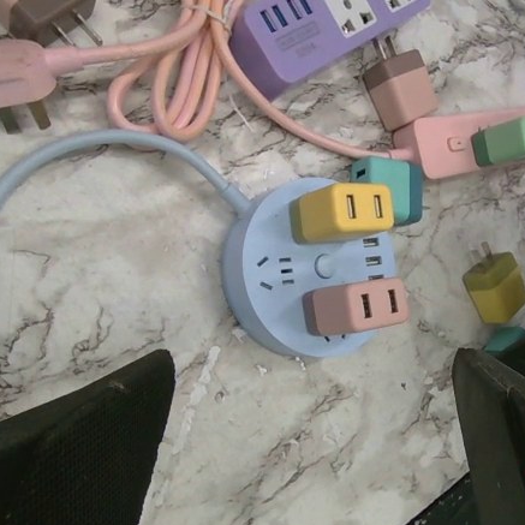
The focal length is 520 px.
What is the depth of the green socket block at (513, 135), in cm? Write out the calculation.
Physical span ≈ 2.7 cm
Endpoints: (510, 121), (519, 158)
Span in pixels = √((519 − 510)² + (158 − 121)²) = 38 px
Distance from the camera = focal length × physical span ÷ span in pixels = 520 × 2.7 ÷ 38 = 36.9 cm
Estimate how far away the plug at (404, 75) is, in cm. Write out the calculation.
Physical span ≈ 4.4 cm
Endpoints: (369, 91), (425, 67)
Span in pixels = √((425 − 369)² + (91 − 67)²) = 61 px
Distance from the camera = focal length × physical span ÷ span in pixels = 520 × 4.4 ÷ 61 = 37.5 cm
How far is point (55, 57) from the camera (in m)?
0.233
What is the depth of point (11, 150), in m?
0.249
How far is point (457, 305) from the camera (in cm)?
41.4
